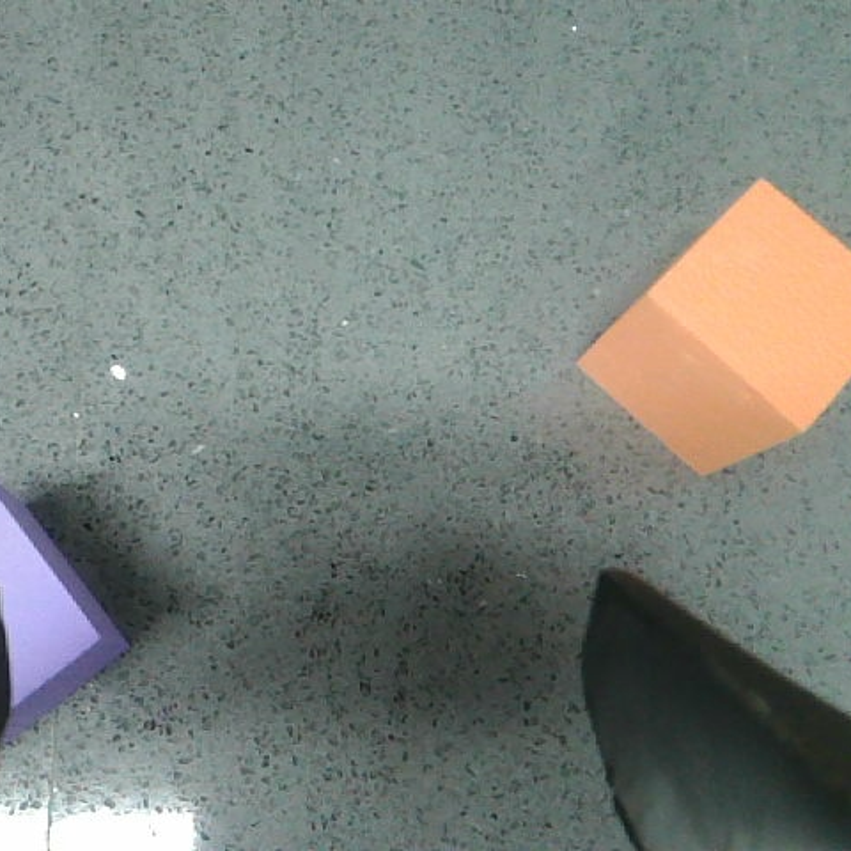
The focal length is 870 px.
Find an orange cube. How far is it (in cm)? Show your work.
Position in the image: (747, 337)
Endpoints: (671, 268), (823, 409)
Span in the image = sqrt((823 - 671)^2 + (409 - 268)^2) = 207 px
Physical span ≈ 6.0 cm
Distance = focal length * physical span / span in the image = 870 * 6.0 / 207 = 25.2 cm
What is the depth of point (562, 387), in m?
0.320
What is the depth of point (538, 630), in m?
0.294
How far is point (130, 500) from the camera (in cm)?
29.7
